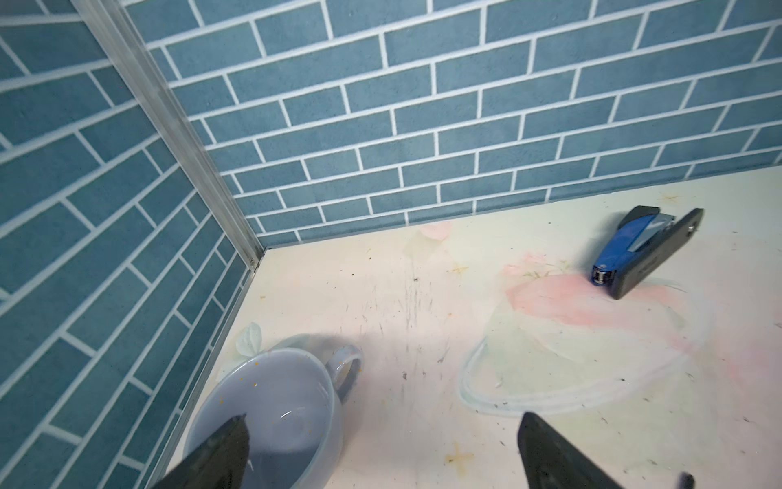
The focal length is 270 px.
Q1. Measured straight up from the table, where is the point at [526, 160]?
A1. 6.1 cm.

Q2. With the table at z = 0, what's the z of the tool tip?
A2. 17.4 cm.

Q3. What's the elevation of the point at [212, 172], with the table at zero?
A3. 14.3 cm.

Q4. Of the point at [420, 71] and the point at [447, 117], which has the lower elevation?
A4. The point at [447, 117].

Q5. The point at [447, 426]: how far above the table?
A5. 0.0 cm.

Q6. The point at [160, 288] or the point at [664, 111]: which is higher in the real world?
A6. The point at [664, 111].

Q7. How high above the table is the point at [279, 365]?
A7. 6.4 cm.

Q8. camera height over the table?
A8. 27.2 cm.

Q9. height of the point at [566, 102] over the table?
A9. 13.1 cm.

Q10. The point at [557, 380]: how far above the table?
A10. 0.0 cm.

